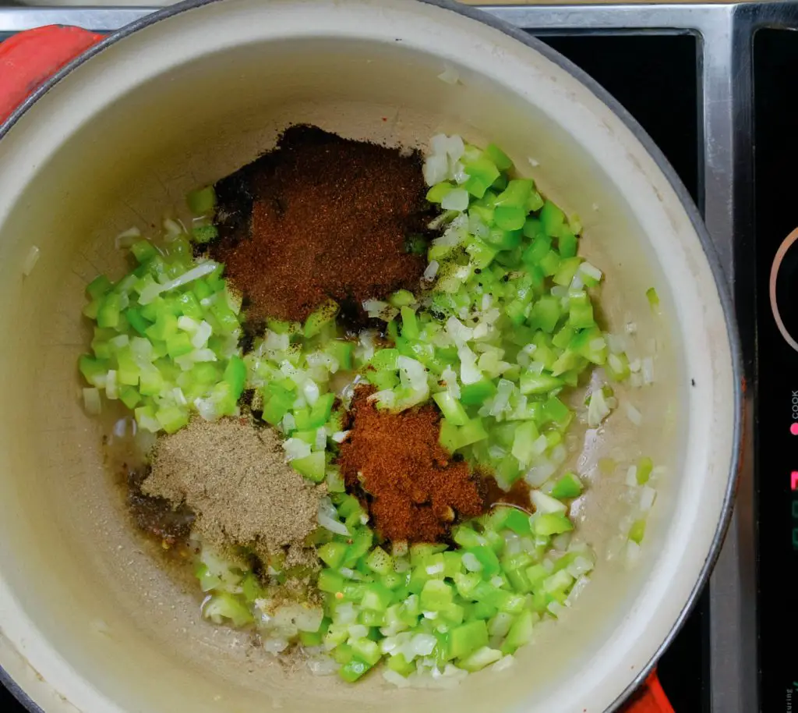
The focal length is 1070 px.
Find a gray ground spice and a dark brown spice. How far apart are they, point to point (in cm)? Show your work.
Gray ground spice: pixel (235, 487), depth ≈ 40.1 cm
Dark brown spice: pixel (321, 225), depth ≈ 40.5 cm
Offset across the image ≈ 10.4 cm
Depth offset = 40.5 − 40.1 = 0.4 cm
Total distance = √(offset across the image² + depth offset²) = √(10.4² + 0.4²) = 10.4 cm
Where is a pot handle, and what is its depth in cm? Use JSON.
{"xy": [649, 698], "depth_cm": 36.4}
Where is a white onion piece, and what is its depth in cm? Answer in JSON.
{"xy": [176, 282], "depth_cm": 41.4}
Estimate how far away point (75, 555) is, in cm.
39.8
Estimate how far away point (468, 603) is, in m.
0.407
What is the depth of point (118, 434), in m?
0.424
